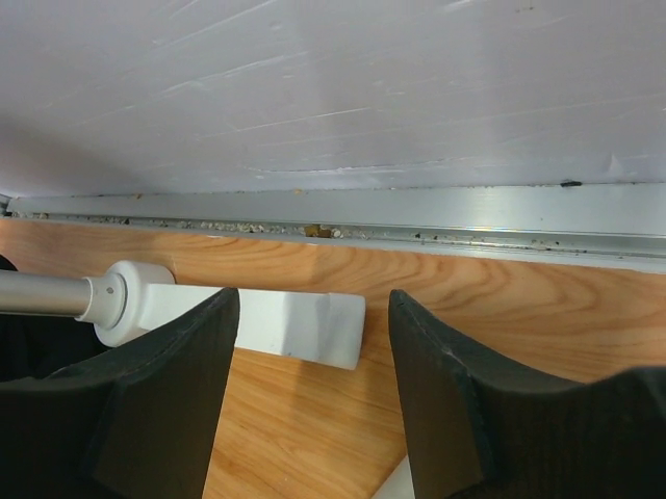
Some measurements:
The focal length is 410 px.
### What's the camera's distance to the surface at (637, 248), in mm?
148 mm

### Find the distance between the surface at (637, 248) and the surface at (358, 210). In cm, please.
12.8 cm

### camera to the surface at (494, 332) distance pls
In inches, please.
5.9 in

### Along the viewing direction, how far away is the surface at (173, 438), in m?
0.088 m

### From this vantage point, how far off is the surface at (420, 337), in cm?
9.9 cm

